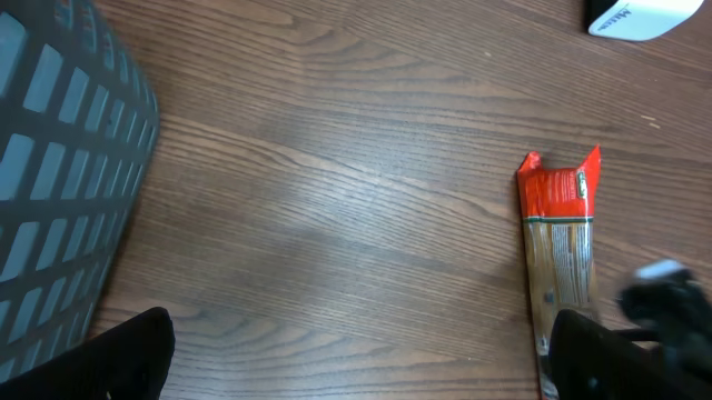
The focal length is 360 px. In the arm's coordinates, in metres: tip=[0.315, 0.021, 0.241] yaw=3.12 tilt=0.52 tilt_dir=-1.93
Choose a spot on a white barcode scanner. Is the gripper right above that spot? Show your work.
White barcode scanner: pixel (629, 20)
Where the gripper would land: (306, 244)
Error right in the picture ~ 0.323 m
Error up in the picture ~ 0.231 m
Picture right, in the arm's axes = (cos(yaw), sin(yaw)) = (cos(3.12), sin(3.12)) = (-1.000, 0.022)
Picture up, in the arm's axes = (-sin(yaw), cos(yaw)) = (-0.022, -1.000)
Move = error right * picture right + error up * picture up = 0.323 * (-1.000, 0.022) + 0.231 * (-0.022, -1.000) = (-0.328, -0.224) m
Goal = tip + move = (0.315, 0.021) + (-0.328, -0.224) = (-0.013, -0.203) m
Distance to move = sqrt((-0.328)**2 + (-0.224)**2) = 0.397 m
Lined up (within 0.02 m)? 0.397 >= 0.02, so no
